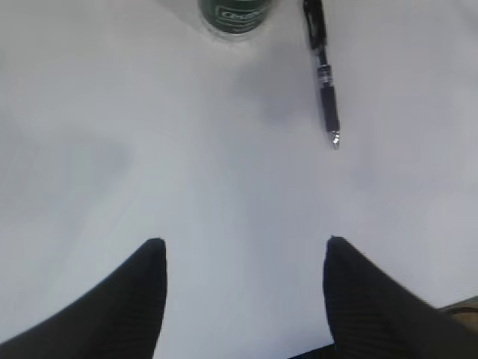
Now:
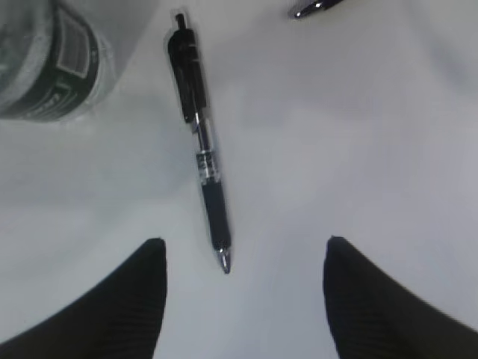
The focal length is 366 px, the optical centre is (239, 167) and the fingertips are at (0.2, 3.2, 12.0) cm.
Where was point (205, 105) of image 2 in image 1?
[325, 36]
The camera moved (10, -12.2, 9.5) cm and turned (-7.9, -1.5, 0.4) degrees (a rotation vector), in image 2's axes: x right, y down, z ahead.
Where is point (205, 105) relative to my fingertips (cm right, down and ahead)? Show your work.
Match in image 1: (325, 36)
Lens distortion: small
Without the rotation = (325, 36) rotated by (7.9, 1.5, -0.4) degrees = (340, -26)
Disparity in x = 340 − 205 = 135 px
Pixels from centre = 340 − 239 = 101 px
Depth = (focal length × move right − pixels from centre × move ahead) / disparity = (366 × 10 − 101 × 9.5) / 135 = (3660 − 959.5) / 135 = 2700.5 / 135 = 20.0 cm
Right of the camera = (x − centre x) × depth / focal length = (205 − 239) × 20.0 / 366 = -1.9 cm
Down from the camera = (y − centre y) × depth / focal length = (105 − 167) × 20.0 / 366 = -3.4 cm
From the fingertips = (right, down, depth) − fingertips = (-1.9, -3.4, 20.0) − (0.2, 3.2, 12.0) = (-2.1, -6.6, 8.0) cm
Between the fingers? no
